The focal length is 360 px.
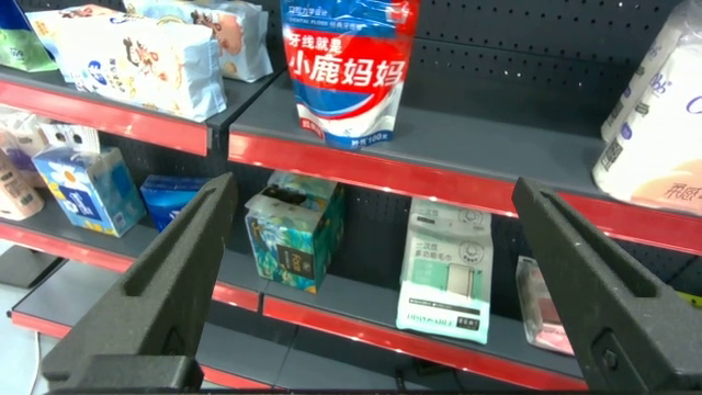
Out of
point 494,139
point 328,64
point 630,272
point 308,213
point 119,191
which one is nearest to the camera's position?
point 630,272

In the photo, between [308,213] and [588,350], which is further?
[308,213]

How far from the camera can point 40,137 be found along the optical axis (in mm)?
778

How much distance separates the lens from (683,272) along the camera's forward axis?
76.3 centimetres

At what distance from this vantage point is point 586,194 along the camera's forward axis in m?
0.412

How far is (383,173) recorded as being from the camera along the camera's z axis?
1.445 feet

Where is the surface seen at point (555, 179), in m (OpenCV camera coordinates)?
(0.239, -0.030, 0.425)

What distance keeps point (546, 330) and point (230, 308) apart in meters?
0.807

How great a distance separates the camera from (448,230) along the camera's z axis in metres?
0.733

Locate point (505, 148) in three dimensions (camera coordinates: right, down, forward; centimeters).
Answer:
(19.6, -7.2, 46.6)

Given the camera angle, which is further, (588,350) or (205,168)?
(205,168)

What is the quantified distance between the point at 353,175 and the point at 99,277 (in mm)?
1098

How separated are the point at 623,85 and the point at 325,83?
489 millimetres

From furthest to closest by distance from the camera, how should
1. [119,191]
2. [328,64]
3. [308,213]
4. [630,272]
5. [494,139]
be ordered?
[119,191] > [308,213] > [494,139] > [328,64] > [630,272]

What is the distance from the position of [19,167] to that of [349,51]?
2.919ft

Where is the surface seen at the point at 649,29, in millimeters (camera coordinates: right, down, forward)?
(433, -257, 530)

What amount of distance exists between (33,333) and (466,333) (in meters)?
1.290

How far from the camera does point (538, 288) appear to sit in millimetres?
728

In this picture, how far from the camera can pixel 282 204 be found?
642 millimetres

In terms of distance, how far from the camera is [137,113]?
482 millimetres

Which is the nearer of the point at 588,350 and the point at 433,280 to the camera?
the point at 588,350

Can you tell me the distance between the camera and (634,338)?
76 mm

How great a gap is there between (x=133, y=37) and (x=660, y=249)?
97.9 centimetres
